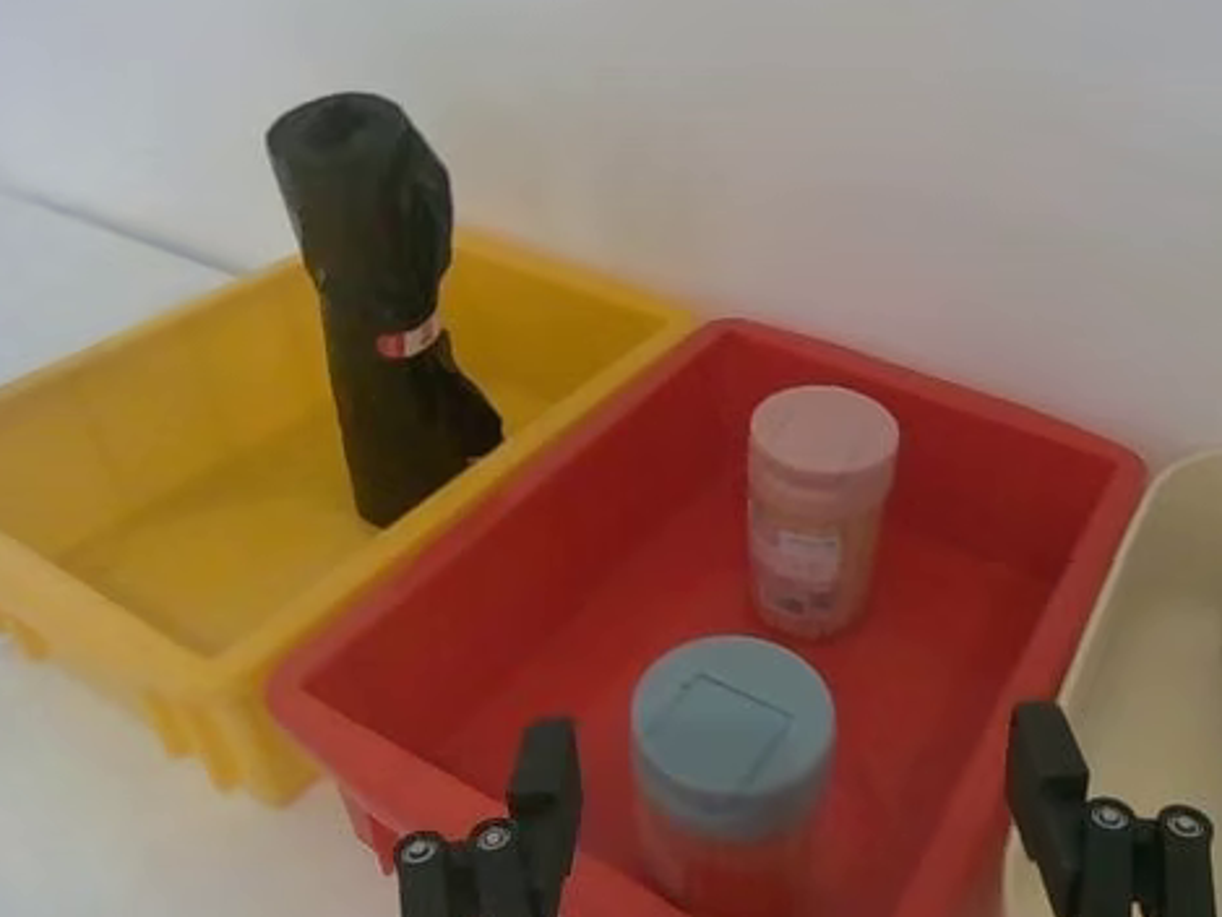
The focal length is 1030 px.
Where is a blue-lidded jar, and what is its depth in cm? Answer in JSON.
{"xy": [730, 728], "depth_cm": 24.5}
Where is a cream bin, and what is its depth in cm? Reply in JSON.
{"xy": [1192, 673], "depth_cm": 37.4}
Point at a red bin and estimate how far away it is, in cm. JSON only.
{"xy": [566, 600], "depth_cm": 37.3}
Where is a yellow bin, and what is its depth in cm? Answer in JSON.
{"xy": [123, 454], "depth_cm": 40.2}
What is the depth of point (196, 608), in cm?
38.0
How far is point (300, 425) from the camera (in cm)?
46.2
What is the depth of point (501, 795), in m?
0.325
